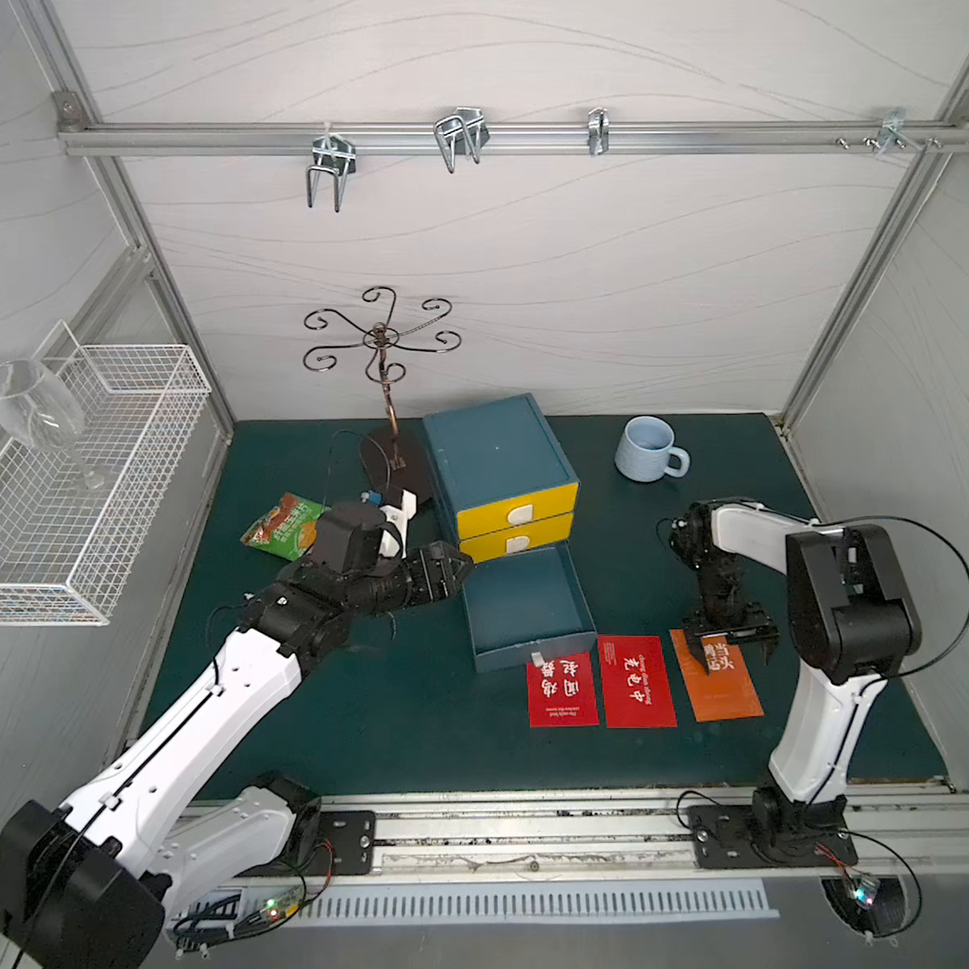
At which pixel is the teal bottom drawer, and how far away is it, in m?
(519, 608), 0.958 m
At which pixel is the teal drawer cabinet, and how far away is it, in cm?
(505, 483), 85.1 cm
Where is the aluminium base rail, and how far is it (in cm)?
(425, 841), 76.2 cm
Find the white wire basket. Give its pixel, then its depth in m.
(63, 529), 0.682 m
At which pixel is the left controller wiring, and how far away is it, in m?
(199, 922), 0.698 m
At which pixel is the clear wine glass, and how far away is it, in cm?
(50, 415), 62.9 cm
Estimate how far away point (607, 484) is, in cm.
118.0
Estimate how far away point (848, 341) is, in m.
1.09
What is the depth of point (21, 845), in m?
0.39
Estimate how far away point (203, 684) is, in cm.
48.0
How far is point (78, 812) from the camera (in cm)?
40.3
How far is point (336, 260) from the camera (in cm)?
99.5
